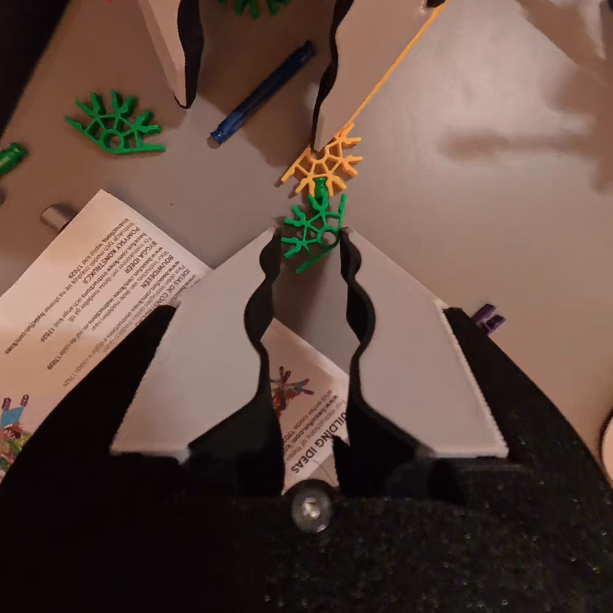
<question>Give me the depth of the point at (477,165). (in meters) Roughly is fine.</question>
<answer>0.16 m</answer>
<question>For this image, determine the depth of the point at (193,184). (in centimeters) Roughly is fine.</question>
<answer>16 cm</answer>
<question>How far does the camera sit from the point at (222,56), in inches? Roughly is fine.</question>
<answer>6 in</answer>
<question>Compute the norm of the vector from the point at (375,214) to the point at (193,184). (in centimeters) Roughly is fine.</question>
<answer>8 cm</answer>
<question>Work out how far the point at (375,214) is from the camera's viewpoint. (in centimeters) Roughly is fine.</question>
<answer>16 cm</answer>
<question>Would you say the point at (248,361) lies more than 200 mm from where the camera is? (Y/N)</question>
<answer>N</answer>
